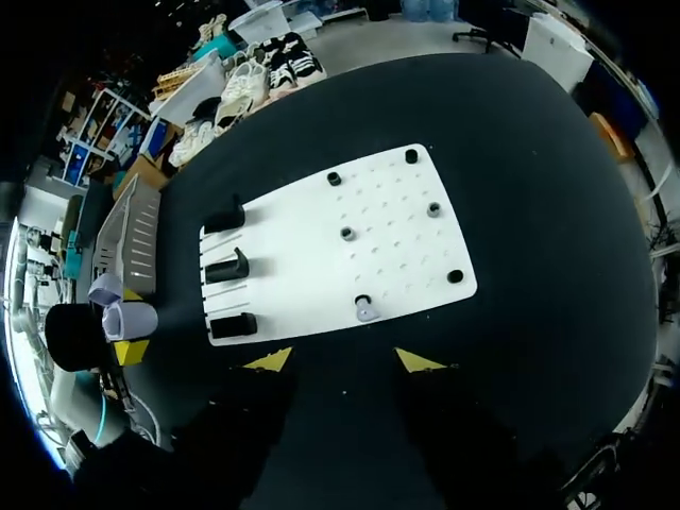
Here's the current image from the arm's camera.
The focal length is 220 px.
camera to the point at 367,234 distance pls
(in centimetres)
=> The depth is 20.0 cm.
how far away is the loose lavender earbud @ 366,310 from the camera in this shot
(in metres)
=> Depth: 0.160 m.
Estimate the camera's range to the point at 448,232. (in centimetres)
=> It's about 18.1 cm away.
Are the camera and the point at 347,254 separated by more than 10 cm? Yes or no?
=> yes
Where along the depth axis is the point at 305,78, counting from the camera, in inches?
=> Estimated at 21.0 in.
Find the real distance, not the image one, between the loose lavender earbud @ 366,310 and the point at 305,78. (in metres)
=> I'd say 0.764 m.
